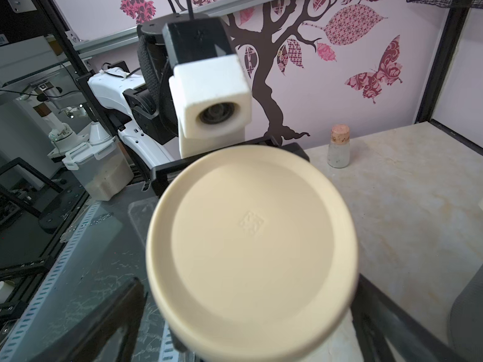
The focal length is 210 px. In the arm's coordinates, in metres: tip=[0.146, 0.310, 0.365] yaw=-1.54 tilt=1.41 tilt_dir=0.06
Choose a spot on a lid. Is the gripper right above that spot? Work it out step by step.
Lid: at (251, 252)
Where the gripper would land: (246, 287)
Error right in the picture ≈ 0.007 m
Error up in the picture ≈ -0.002 m
Picture right, in the arm's axes = (cos(yaw), sin(yaw)) = (cos(-1.54), sin(-1.54)) = (0.031, -1.000)
Picture up, in the arm's axes = (-sin(yaw), cos(yaw)) = (1.000, 0.031)
Move = error right × picture right + error up × picture up = 0.007 × (0.031, -1.000) + (-0.002) × (1.000, 0.031) = (-0.002, -0.007) m
Goal = tip + move = (0.146, 0.310) + (-0.002, -0.007) = (0.144, 0.303) m
Length of the move = √((-0.002)² + (-0.007)²) = 0.007 m
Lined up (within 0.02 m)? 0.007 < 0.02, so yes
